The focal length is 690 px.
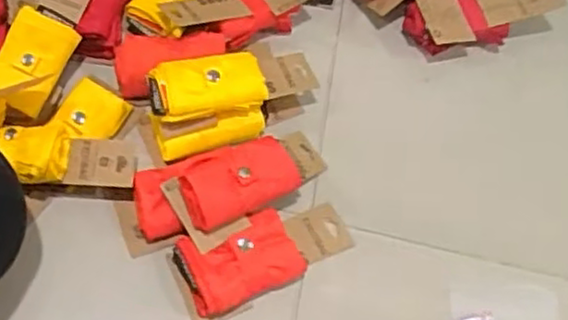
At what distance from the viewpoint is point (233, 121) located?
0.64m

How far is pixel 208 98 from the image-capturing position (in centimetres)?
61.7

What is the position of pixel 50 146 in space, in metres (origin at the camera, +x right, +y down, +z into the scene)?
(-0.196, -0.011, 0.563)

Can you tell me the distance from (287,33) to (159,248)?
274 millimetres

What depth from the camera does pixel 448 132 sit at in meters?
0.76

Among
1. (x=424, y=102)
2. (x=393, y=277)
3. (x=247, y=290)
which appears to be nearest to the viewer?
(x=247, y=290)

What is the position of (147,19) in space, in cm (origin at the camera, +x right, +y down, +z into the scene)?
(-13.8, -14.1, 67.6)

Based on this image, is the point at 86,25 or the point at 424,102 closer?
the point at 86,25

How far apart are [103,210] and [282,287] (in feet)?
0.56

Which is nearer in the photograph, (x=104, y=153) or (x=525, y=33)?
(x=104, y=153)

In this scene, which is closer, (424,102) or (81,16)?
(81,16)

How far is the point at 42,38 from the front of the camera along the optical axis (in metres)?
0.61

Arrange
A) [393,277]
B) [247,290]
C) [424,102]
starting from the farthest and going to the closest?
[424,102]
[393,277]
[247,290]

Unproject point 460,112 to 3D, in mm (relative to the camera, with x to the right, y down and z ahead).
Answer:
(186, -52, 757)

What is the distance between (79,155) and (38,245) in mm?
84

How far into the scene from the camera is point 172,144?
630mm

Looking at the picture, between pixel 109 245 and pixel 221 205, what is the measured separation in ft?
0.35

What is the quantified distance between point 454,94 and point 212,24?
10.73 inches

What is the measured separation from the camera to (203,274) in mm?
572

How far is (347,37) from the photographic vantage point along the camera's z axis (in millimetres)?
753

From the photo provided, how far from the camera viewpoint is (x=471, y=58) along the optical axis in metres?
0.76

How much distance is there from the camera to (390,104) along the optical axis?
75.1 centimetres

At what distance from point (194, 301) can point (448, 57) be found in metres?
0.38
